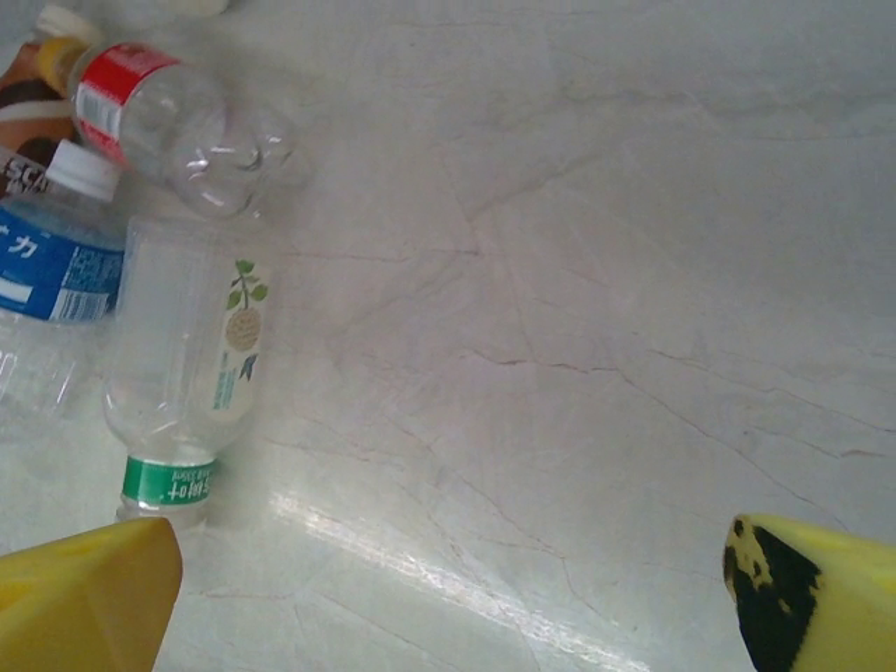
If the robot must leave behind whichever item appears nearer the top of the photo, which of the blue-and-white bottle seen at (x=56, y=259) or the green-capped bottle seen at (x=182, y=378) does it take?
the green-capped bottle
If the camera had to face away from the blue-and-white bottle seen at (x=56, y=259), which way would it rotate, left or right?
right
